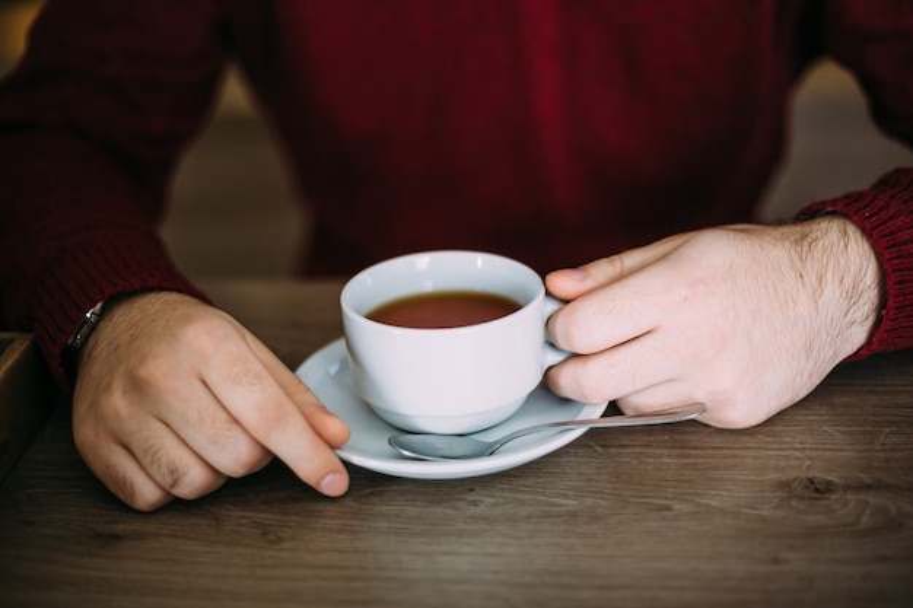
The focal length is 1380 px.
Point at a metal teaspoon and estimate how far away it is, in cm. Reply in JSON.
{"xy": [487, 448], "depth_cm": 59.8}
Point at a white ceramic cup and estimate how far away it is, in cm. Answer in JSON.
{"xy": [447, 356], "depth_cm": 57.9}
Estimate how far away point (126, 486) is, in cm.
59.4
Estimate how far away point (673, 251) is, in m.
0.635
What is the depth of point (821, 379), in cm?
65.3
